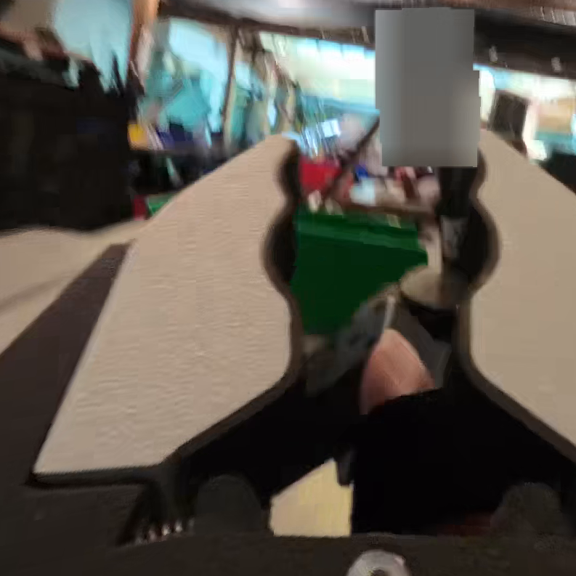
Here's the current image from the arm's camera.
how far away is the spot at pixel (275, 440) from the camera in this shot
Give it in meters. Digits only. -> 0.078
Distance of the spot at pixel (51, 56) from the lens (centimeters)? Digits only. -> 300.6
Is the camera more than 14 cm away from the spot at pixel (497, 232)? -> No
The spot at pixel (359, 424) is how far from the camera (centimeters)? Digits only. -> 21.3
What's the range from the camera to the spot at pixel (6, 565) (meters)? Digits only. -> 0.065
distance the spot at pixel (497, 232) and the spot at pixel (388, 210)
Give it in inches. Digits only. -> 79.7
